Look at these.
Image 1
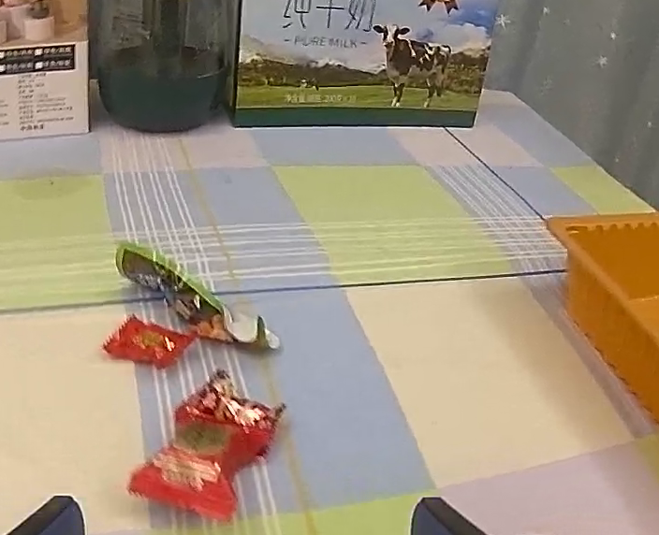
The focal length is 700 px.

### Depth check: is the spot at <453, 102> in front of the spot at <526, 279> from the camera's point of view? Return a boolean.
false

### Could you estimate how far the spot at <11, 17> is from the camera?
around 54.8 centimeters

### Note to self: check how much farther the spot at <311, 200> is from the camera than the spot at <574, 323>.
around 8.5 centimeters

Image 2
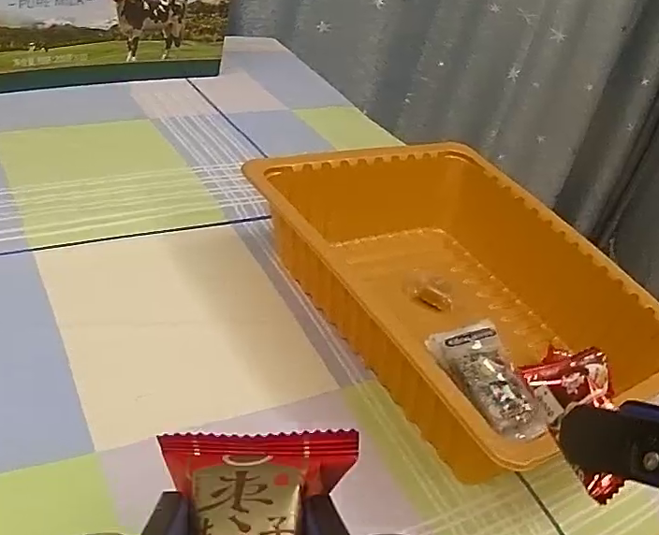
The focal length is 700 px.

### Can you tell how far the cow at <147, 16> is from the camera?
around 65.9 centimeters

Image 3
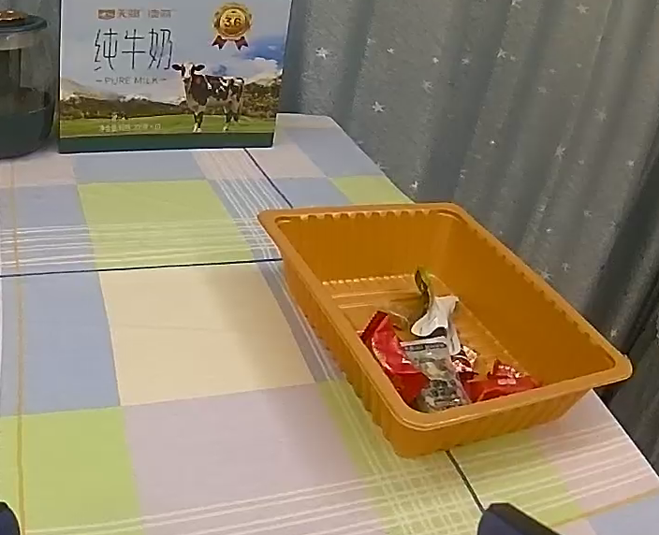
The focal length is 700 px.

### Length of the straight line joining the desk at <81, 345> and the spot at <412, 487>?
around 26.8 centimeters

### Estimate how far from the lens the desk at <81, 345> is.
around 50.9 centimeters

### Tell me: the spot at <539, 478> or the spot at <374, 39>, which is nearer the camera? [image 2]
the spot at <539, 478>

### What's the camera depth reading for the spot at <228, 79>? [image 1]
around 67.6 centimeters

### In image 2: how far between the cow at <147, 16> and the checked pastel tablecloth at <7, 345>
around 41.8 centimeters

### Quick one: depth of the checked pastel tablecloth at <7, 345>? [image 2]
around 36.9 centimeters

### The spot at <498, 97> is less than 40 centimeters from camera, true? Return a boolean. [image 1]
false

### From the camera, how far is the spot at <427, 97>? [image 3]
around 117.8 centimeters

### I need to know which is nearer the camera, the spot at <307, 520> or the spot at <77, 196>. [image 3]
the spot at <307, 520>

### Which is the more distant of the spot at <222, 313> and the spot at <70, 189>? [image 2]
the spot at <70, 189>

